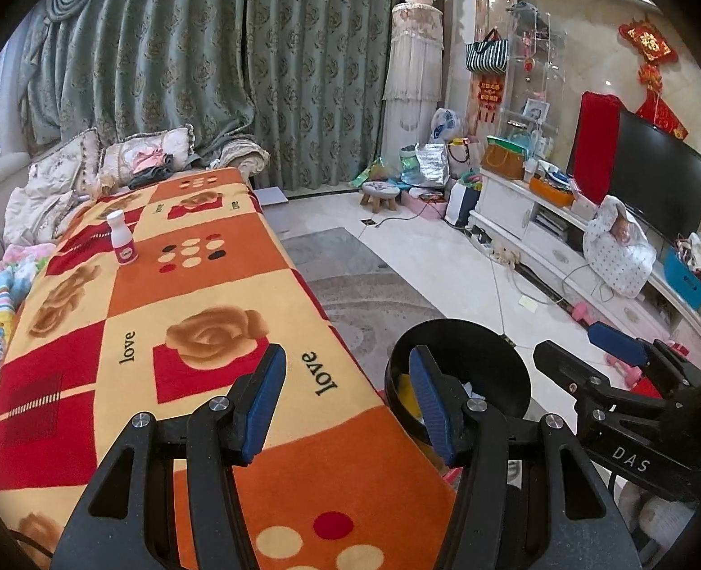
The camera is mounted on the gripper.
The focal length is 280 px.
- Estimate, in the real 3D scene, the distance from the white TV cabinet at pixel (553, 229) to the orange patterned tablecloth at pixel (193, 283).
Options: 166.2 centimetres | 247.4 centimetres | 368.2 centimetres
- 166.2 centimetres
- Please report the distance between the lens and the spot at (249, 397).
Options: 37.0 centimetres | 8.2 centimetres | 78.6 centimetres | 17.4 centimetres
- 8.2 centimetres
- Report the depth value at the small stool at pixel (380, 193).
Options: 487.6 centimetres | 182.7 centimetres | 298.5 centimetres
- 182.7 centimetres
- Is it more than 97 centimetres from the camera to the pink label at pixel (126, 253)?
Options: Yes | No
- No
